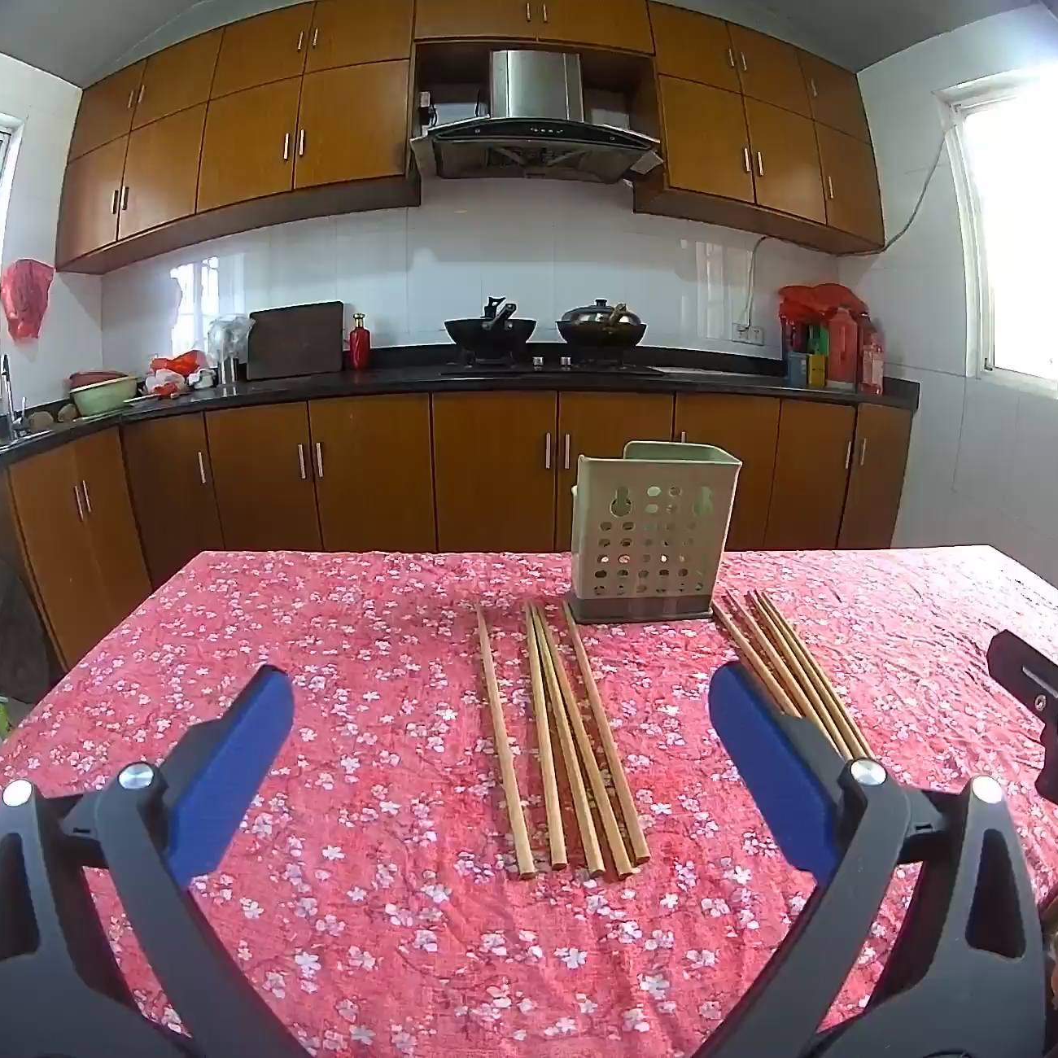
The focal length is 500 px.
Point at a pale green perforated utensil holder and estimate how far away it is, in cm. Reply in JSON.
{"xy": [643, 534], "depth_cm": 38.3}
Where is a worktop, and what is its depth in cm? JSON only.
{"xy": [344, 937], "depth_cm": 15.4}
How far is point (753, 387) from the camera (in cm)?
145.1
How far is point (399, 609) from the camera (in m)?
0.431
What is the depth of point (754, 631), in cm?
38.2
